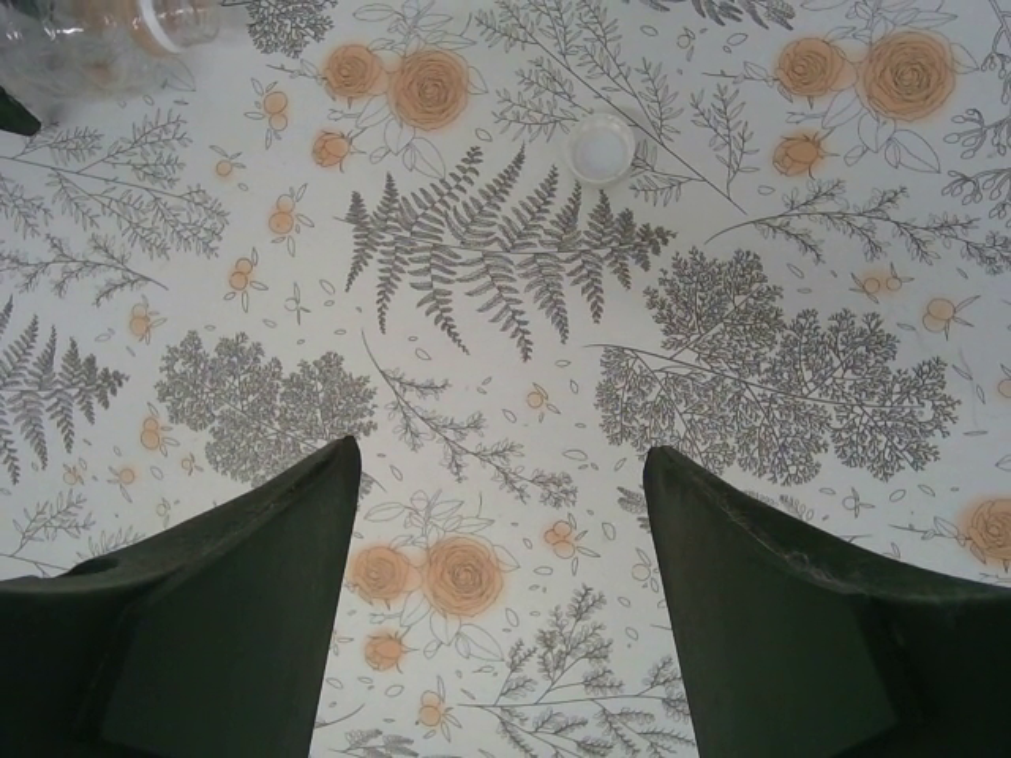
Prompt: To grasp the white bottle cap near (602, 141), what opening width is needed (millimetres)?
Response: 31 mm

Prompt: Let me know the depth of the white bottle cap near (602, 141). (in millimetres)
Response: 281 mm

